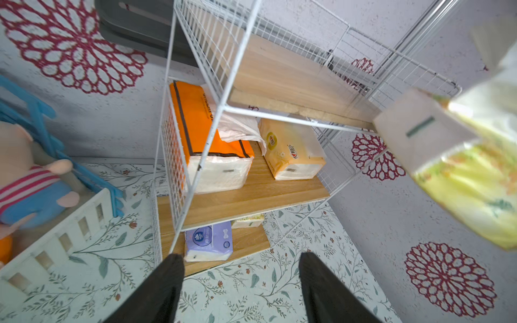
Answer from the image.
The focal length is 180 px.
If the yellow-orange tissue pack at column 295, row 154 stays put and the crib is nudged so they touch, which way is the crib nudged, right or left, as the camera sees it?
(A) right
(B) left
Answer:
A
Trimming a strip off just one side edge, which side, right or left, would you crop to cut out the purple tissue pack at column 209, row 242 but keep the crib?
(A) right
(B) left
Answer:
A
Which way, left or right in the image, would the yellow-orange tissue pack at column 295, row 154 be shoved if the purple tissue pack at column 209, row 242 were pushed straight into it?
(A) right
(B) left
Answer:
A
